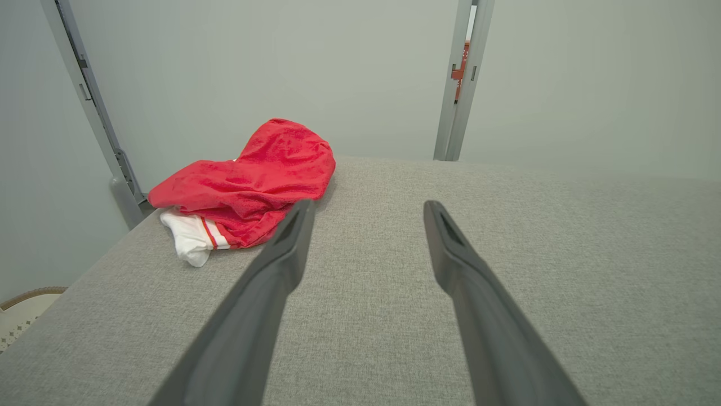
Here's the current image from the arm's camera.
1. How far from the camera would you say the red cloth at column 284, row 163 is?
I'd estimate 37.0 centimeters.
